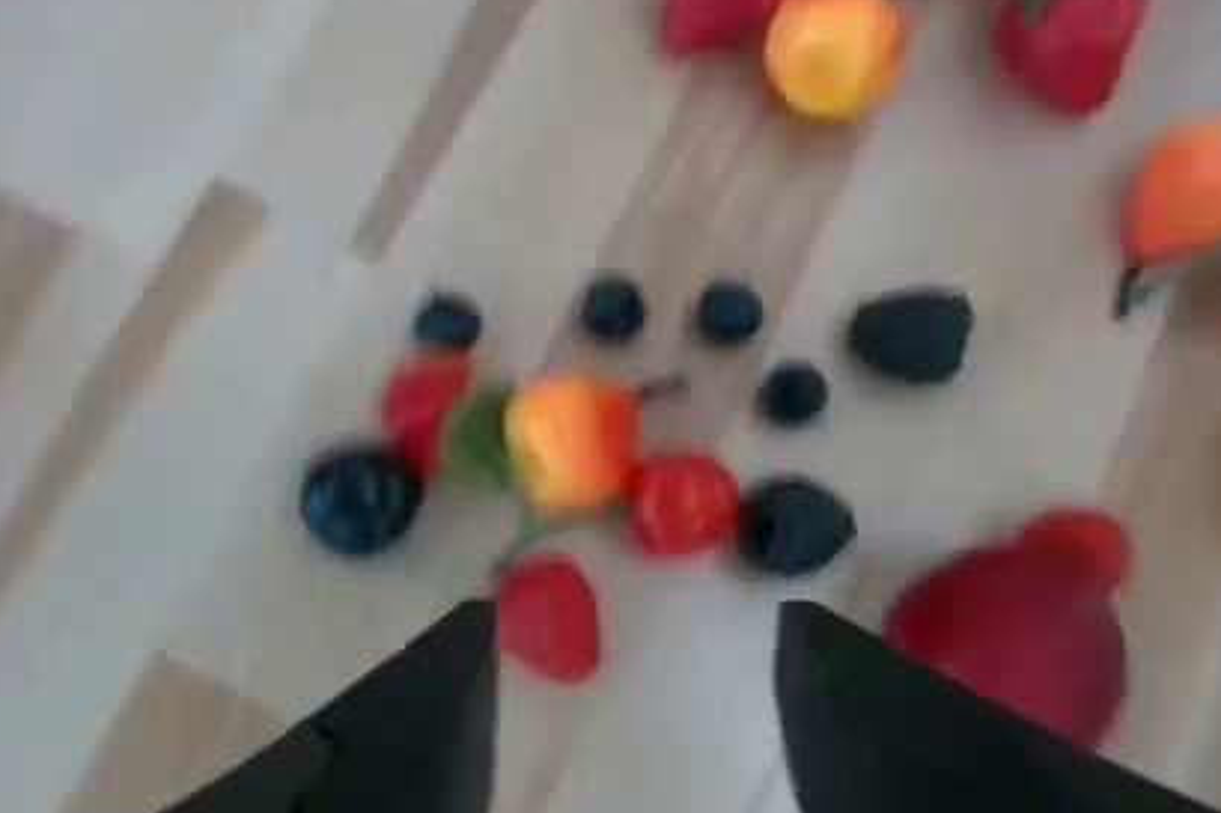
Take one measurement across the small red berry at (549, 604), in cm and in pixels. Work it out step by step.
True size ≈ 2.5 cm
Opposite edges: (549, 555), (549, 677)
Apparent size = 677 - 555 = 122 px
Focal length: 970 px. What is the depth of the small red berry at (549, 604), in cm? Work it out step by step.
Depth = focal length × true size / apparent size = 970 × 2.5 / 122 = 19.9 cm
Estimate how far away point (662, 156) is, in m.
0.239
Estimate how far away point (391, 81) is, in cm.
23.6
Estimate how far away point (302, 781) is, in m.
0.065
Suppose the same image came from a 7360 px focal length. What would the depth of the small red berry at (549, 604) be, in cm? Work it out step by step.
Depth = focal length × true size / apparent size = 7360 × 2.5 / 122 = 150.8 cm
